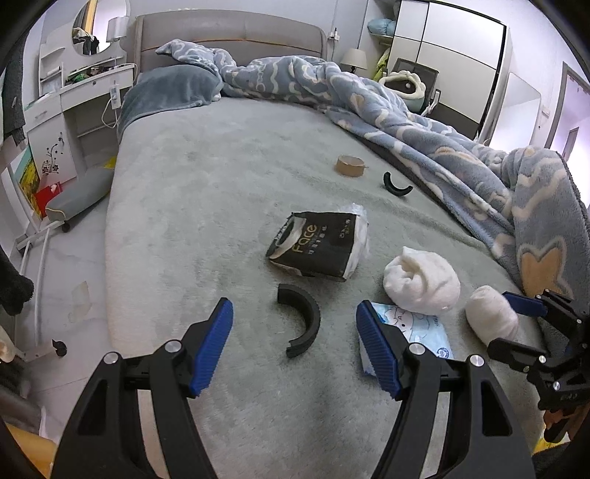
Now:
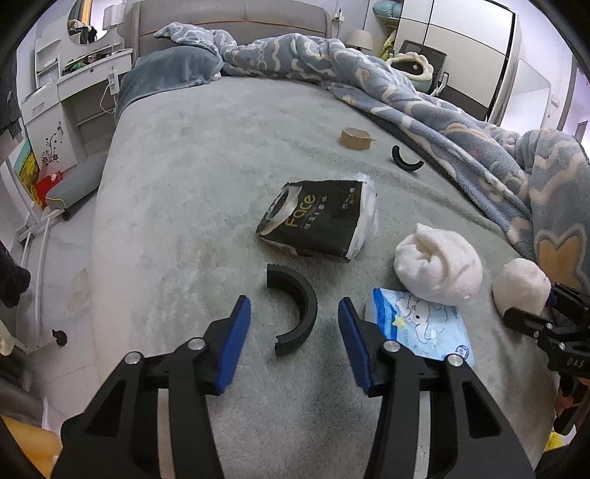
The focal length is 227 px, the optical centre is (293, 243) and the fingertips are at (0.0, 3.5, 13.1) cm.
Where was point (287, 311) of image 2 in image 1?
[295, 322]
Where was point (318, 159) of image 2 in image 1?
[317, 187]
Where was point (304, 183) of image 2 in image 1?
[306, 214]
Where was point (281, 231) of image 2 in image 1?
[288, 255]
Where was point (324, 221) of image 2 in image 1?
[324, 248]
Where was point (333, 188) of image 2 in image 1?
[332, 218]
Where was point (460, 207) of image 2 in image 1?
[445, 228]
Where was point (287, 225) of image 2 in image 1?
[294, 251]
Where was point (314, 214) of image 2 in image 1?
[316, 241]
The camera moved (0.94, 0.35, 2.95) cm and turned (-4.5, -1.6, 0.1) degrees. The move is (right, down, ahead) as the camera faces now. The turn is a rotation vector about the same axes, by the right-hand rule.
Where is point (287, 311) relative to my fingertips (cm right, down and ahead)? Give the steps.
Same point in image 1: (295, 322)
Lens distortion: small
With the camera's turn undone = (295, 322) rotated by (4.5, 1.6, -0.1) degrees = (301, 303)
Disparity in x = 301 - 287 = 14 px
Pixels from centre = 301 - 293 = 8 px
Depth = (focal length · move right - pixels from centre · move ahead) / disparity = (227 · 0.94 - 8 · 2.95) / 14 = (213.38 - 23.6) / 14 = 189.78 / 14 = 13.6 cm
Right of the camera ≈ -0.4 cm
Down from the camera ≈ 4.2 cm
Offset = (right, down, depth) - fingertips = (-0.4, 4.2, 13.6) - (0.0, 3.5, 13.1) = (-0.4, 0.7, 0.5) cm
Between the fingers? yes
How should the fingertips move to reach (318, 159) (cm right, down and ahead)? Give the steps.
Same point in image 1: (317, 187)
Lens distortion: small
With the camera's turn undone = (317, 187) rotated by (4.5, 1.6, -0.1) degrees = (324, 167)
Disparity in y = 167 - 159 = 8 px, too small to triangulate
Depth ≈ 25.8 cm
Right of the camera ≈ 3.0 cm
Down from the camera ≈ -10.2 cm
Offset = (right, down, depth) - fingertips = (3.0, -10.2, 25.8) - (0.0, 3.5, 13.1) = (3.0, -13.7, 12.7) cm
Between the fingers? no
